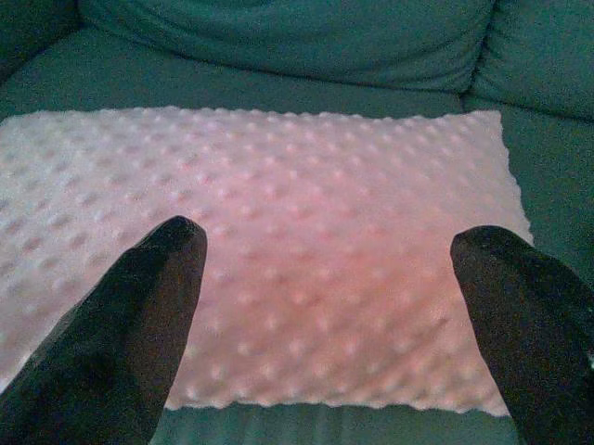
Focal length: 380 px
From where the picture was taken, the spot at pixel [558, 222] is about 0.33 m away.
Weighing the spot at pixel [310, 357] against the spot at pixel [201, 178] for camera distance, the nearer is the spot at pixel [310, 357].
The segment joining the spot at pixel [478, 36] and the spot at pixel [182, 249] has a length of 0.46 m.
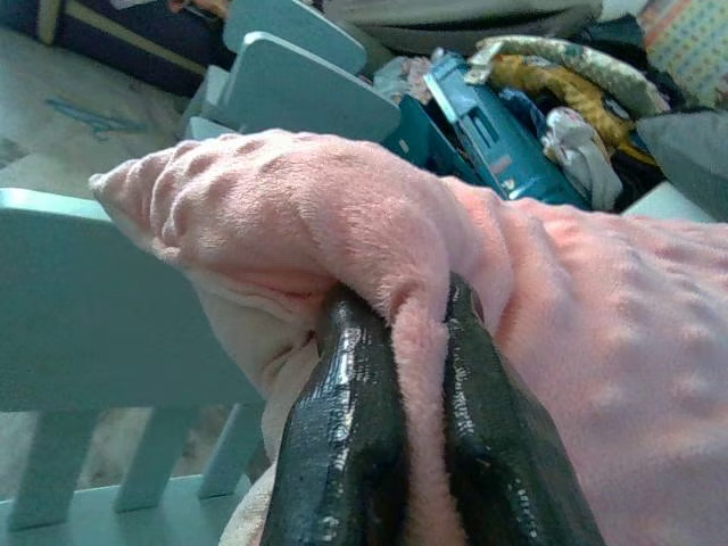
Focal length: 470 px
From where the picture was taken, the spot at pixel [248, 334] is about 0.12 m away.
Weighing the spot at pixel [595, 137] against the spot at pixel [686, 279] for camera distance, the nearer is the spot at pixel [686, 279].
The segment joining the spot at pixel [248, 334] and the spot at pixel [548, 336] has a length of 0.08 m.
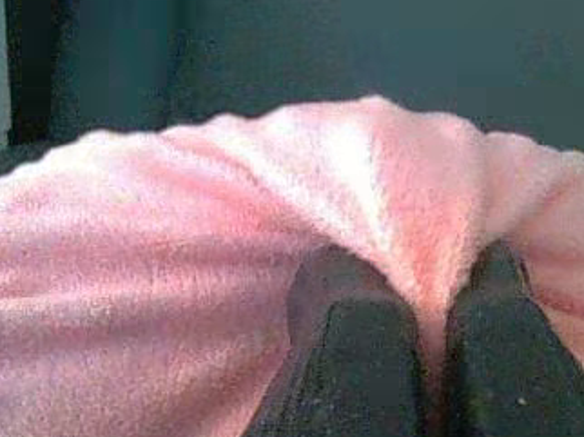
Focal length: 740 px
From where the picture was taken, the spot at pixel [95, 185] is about 0.12 m away.
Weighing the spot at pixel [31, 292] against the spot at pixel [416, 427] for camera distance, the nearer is the spot at pixel [416, 427].
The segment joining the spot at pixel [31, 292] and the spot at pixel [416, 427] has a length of 0.07 m.
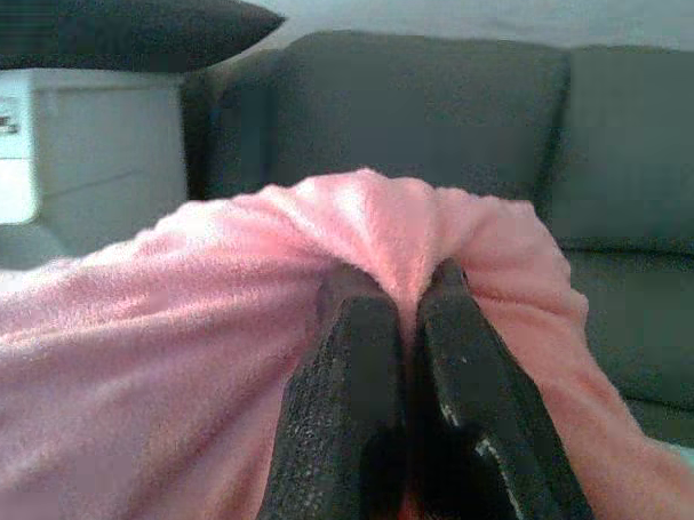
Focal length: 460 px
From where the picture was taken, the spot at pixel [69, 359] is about 0.09 m away.
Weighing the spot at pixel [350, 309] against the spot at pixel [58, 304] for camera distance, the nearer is the spot at pixel [350, 309].
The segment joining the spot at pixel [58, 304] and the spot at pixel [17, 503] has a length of 0.04 m.
